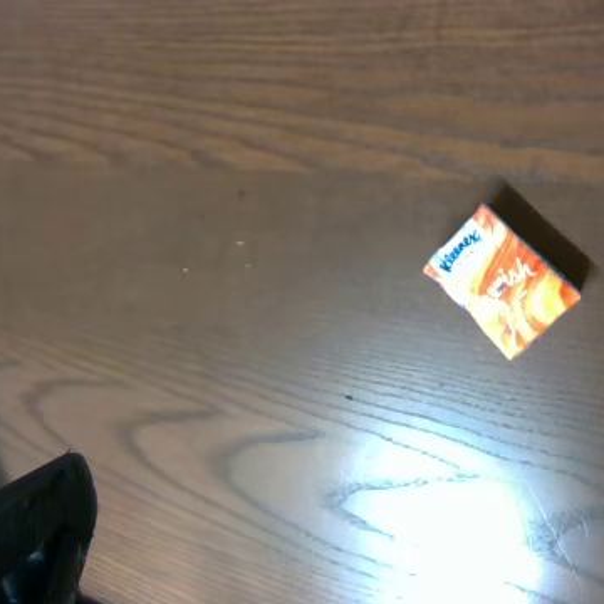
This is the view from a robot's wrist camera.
The horizontal offset in the image from the tool tip to the small orange tissue pack is 6.9 centimetres right.
The fingertips would draw level with the small orange tissue pack after a forward move of 20.4 centimetres.
